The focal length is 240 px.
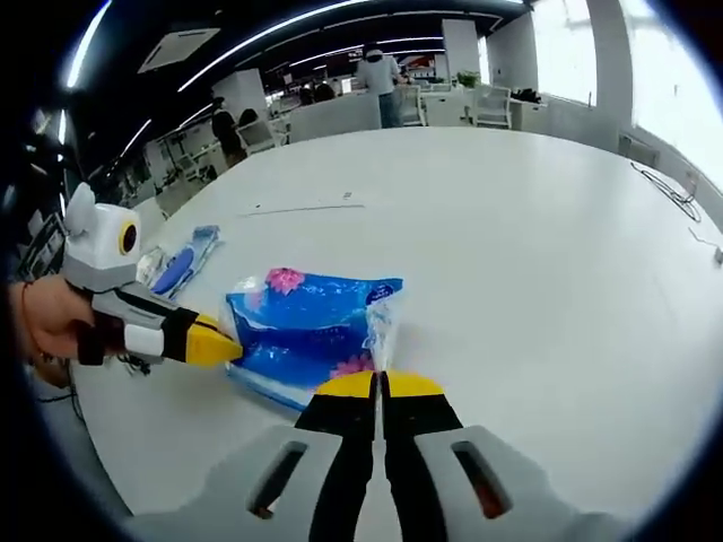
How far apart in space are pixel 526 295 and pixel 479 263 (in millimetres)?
62

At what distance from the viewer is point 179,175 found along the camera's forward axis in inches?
136.06

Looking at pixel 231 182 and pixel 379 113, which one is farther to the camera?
pixel 379 113

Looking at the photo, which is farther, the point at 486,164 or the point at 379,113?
the point at 379,113

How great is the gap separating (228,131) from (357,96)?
2713mm

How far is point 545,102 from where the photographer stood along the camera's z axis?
225.7 centimetres

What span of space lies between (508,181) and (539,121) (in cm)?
289.4

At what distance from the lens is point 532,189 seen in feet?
1.104

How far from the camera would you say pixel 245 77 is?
3.480 metres

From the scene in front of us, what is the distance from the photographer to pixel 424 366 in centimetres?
16.6

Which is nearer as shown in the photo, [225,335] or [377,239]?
[225,335]

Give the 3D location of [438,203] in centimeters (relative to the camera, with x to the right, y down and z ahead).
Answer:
(9.6, -8.7, 33.3)

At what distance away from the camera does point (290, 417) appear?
0.481 ft

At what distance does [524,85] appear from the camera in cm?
281.7

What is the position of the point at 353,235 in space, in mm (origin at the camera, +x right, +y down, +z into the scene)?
(-26, -35, 305)

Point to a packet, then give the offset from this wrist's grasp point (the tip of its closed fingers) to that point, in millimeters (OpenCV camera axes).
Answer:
[181, 267], offset (-339, -48, 181)

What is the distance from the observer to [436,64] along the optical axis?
12.831ft

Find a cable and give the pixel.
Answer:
(667, 191)

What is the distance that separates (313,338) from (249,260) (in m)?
0.215
